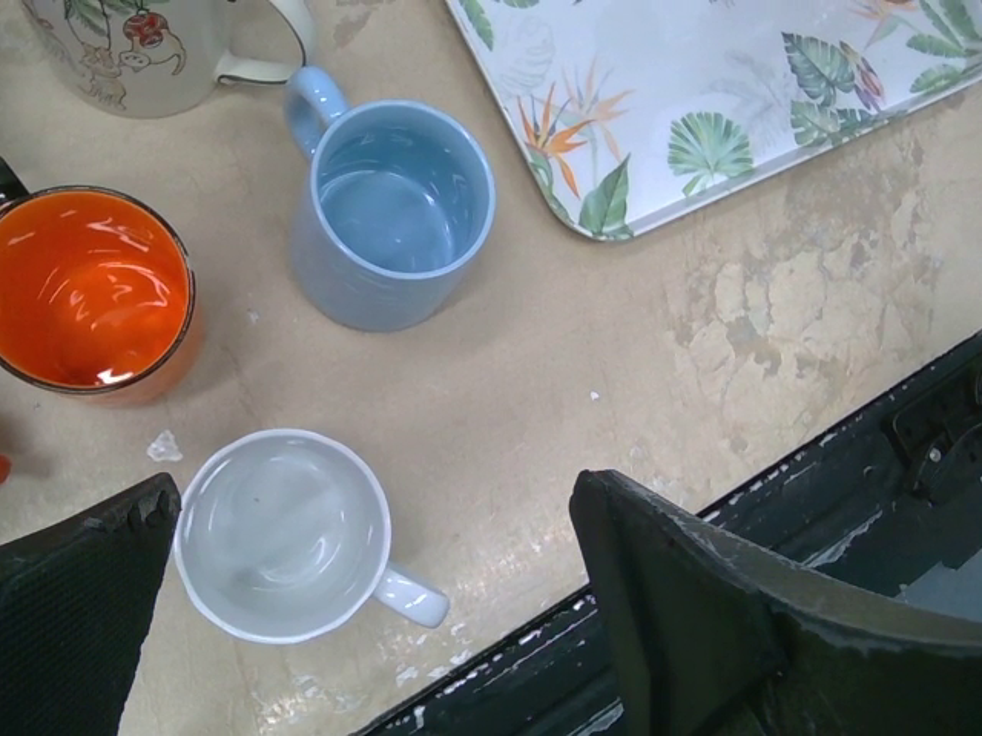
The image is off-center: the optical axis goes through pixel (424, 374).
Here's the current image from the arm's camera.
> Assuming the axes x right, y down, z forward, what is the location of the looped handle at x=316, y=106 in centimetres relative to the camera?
-5.2, -13.1, 32.1
